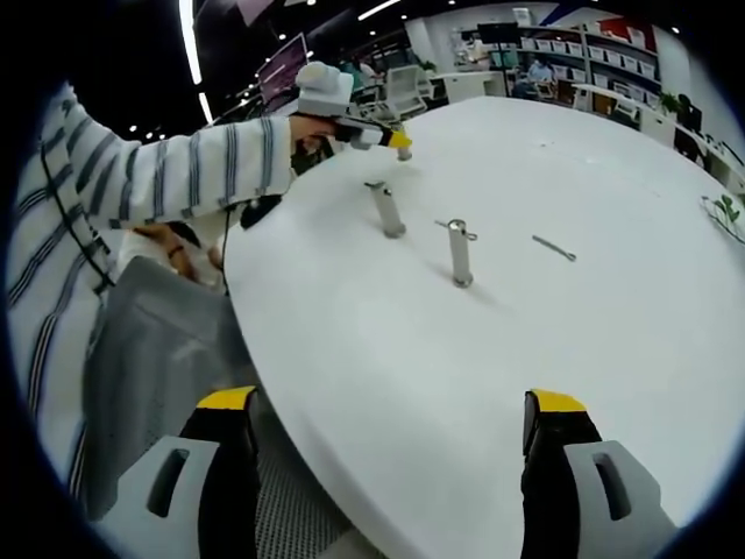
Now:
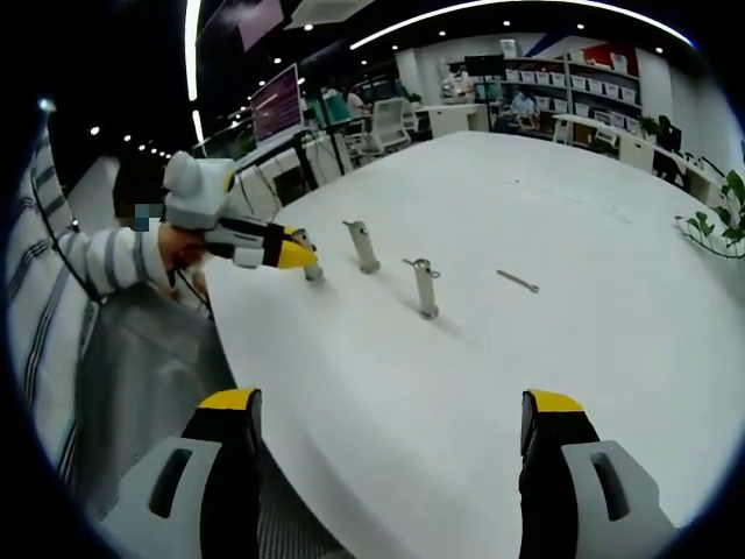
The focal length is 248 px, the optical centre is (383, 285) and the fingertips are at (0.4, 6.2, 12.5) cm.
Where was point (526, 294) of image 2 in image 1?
[563, 262]
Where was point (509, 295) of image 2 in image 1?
[545, 262]
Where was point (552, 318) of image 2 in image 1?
[590, 290]
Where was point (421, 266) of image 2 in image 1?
[456, 227]
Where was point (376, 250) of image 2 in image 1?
[401, 213]
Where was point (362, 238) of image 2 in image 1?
[386, 199]
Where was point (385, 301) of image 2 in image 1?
[414, 267]
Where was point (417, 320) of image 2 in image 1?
[449, 288]
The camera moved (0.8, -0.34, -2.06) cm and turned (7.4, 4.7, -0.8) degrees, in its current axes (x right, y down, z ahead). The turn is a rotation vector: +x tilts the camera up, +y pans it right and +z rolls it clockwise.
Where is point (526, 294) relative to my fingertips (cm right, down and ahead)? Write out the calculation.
Same point in image 1: (563, 262)
Lens distortion: too large to triangulate
Estimated depth ≈ 22.8 cm
Right of the camera ≈ 14.9 cm
Down from the camera ≈ 0.9 cm
Offset = (right, down, depth) - fingertips = (14.9, 0.9, 22.8) - (0.4, 6.2, 12.5) = (14.5, -5.3, 10.3) cm
Is that point where the fingertips would close? no
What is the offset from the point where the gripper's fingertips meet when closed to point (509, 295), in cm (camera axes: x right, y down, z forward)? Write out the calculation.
Same point in image 1: (545, 262)
Lens distortion: too large to triangulate
Estimated depth ≈ 23.3 cm
Right of the camera ≈ 13.0 cm
Down from the camera ≈ 1.0 cm
Offset = (right, down, depth) - fingertips = (13.0, 1.0, 23.3) - (0.4, 6.2, 12.5) = (12.6, -5.2, 10.8) cm
Is that point where the fingertips would close? no
